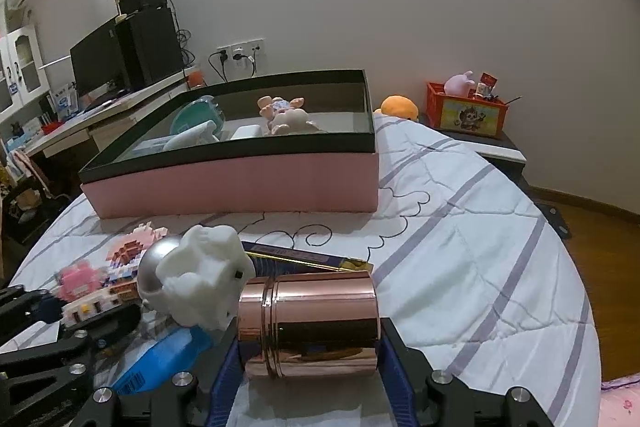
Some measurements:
Judging by the image, which way, down or up, should the copper canister at pixel [299, 324] go to reach the pink black-rimmed box at pixel [325, 170]?
Answer:
up
Is the copper canister at pixel [299, 324] narrow enough to fit between fingers with a 10 cm opening? Write 1 for yes and 0 for no.
Answer:
1
Relative to the copper canister at pixel [299, 324], is the pink black-rimmed box at pixel [325, 170] closer to or farther from the camera?
Answer:
farther
